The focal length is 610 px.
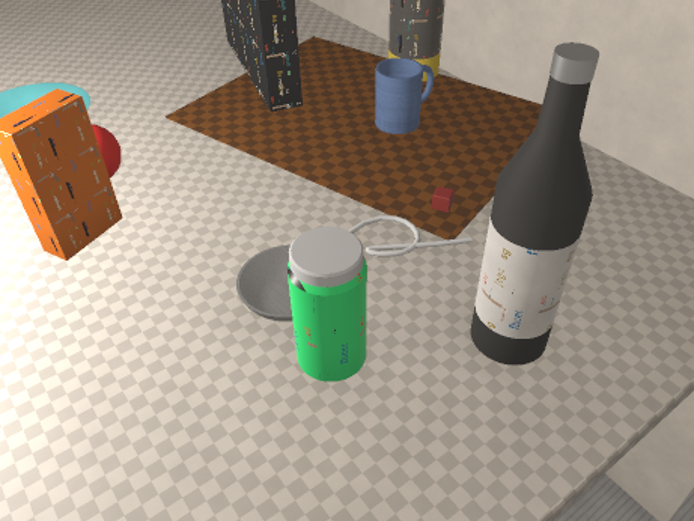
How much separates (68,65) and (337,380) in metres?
0.847

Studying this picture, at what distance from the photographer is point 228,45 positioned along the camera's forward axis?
3.748 ft

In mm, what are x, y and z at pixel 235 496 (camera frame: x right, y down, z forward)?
(-90, 192, 504)

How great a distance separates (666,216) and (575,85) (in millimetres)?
419

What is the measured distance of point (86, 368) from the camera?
602 millimetres

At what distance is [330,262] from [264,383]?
15.9 cm

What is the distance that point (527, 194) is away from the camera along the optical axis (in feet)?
1.535

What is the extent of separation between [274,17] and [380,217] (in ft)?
1.120

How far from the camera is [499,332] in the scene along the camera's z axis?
0.570m

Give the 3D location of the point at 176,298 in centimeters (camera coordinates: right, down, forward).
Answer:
(-18.4, 4.2, 66.7)

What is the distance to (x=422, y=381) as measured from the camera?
1.909 ft

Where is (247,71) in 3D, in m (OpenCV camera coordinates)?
(-0.170, -0.324, 1.043)

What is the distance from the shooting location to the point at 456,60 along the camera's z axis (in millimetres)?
1320

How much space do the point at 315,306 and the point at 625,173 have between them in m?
0.534

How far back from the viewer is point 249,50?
983 millimetres

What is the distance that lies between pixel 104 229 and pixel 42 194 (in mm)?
104

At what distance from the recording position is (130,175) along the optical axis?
2.751ft

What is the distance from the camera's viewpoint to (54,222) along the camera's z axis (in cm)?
67.9
